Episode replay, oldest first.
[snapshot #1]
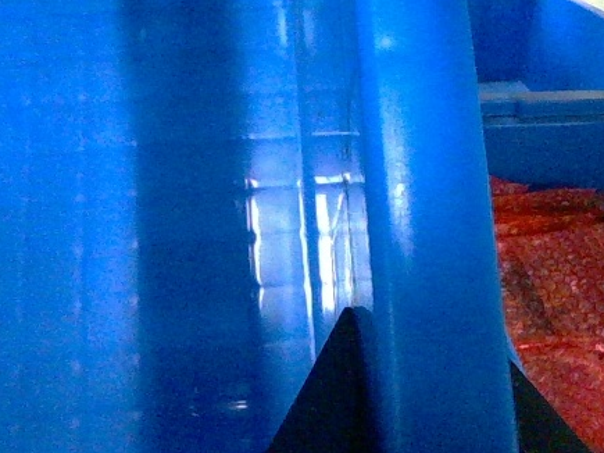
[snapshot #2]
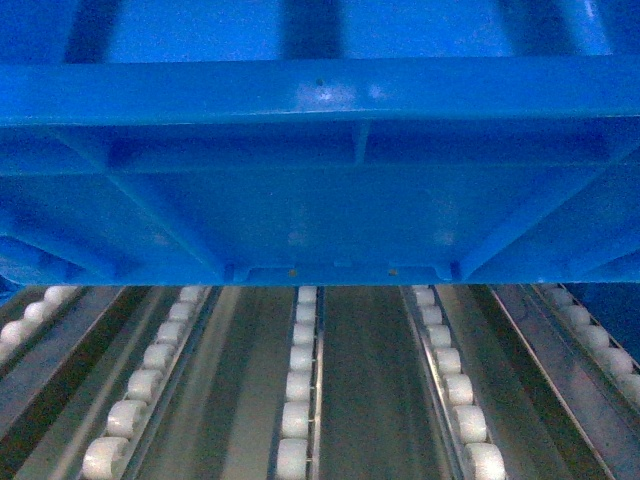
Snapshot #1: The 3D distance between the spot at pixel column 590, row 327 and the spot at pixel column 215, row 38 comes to 30.7 cm.
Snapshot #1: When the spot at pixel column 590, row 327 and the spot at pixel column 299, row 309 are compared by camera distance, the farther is the spot at pixel column 590, row 327.
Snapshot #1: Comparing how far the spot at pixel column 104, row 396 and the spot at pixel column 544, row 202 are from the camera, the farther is the spot at pixel column 544, row 202.
